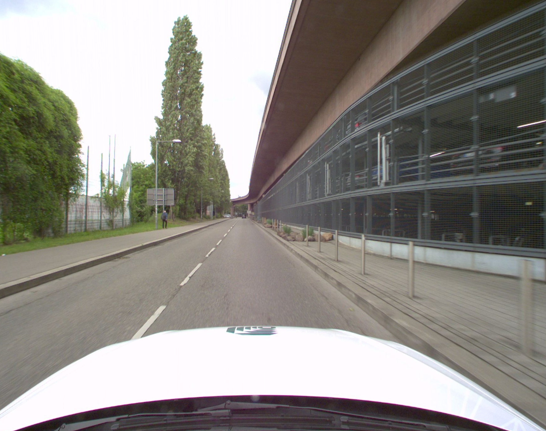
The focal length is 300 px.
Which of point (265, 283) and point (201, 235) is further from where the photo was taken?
point (201, 235)

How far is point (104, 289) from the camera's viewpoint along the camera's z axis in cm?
617

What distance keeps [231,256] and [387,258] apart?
217 inches

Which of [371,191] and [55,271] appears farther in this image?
[371,191]

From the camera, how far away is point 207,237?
20.4m

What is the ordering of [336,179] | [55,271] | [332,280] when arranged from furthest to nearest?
[336,179] > [55,271] > [332,280]

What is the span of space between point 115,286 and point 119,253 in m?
5.07

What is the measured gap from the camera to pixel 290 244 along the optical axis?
13.5 meters

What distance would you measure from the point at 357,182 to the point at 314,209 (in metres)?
5.38

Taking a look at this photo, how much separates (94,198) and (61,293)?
57.4ft

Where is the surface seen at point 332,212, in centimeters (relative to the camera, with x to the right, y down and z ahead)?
(313, -17, 1654)

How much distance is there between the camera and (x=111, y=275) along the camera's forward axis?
24.9 feet

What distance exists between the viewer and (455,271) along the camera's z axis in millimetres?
8186

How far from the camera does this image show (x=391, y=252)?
37.0 ft

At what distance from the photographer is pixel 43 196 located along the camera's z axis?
46.3 ft

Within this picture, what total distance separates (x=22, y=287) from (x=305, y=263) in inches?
282

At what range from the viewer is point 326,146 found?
1783 centimetres

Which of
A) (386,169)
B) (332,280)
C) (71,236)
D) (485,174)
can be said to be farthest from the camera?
(71,236)

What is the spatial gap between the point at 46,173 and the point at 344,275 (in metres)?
15.5

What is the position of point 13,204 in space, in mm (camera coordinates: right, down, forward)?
(-11576, -503, 12461)

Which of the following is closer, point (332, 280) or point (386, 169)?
point (332, 280)

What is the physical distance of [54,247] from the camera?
11742 millimetres

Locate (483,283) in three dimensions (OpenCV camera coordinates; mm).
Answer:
(4363, 1403, 6773)
